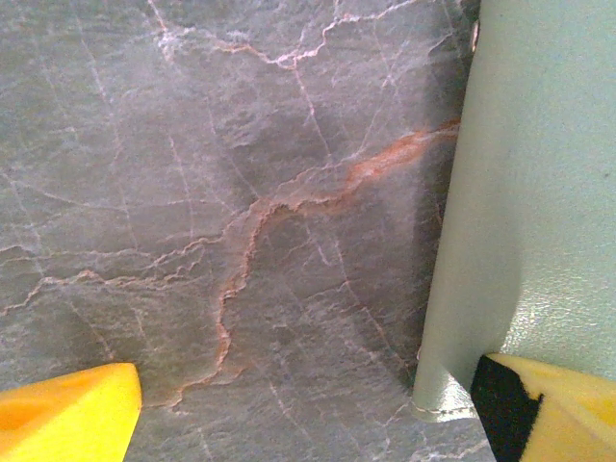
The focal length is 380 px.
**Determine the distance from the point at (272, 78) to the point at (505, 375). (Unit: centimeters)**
8.2 centimeters

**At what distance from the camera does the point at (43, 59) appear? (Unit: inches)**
3.1 inches

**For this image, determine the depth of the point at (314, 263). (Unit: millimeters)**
92 millimeters

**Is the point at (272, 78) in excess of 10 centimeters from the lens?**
no

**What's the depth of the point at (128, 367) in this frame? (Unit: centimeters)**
8.9 centimeters

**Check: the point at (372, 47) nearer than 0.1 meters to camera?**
yes

